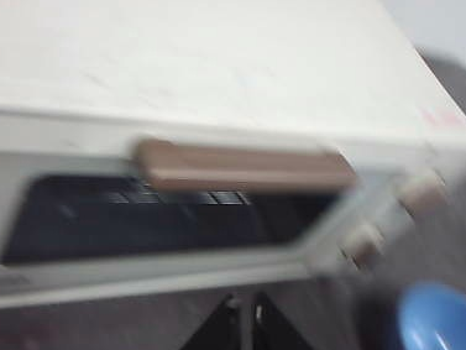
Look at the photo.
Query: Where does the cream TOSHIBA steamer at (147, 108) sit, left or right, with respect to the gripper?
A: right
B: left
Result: B
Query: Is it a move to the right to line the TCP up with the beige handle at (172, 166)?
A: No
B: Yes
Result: A
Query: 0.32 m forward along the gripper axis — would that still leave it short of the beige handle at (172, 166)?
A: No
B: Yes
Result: A
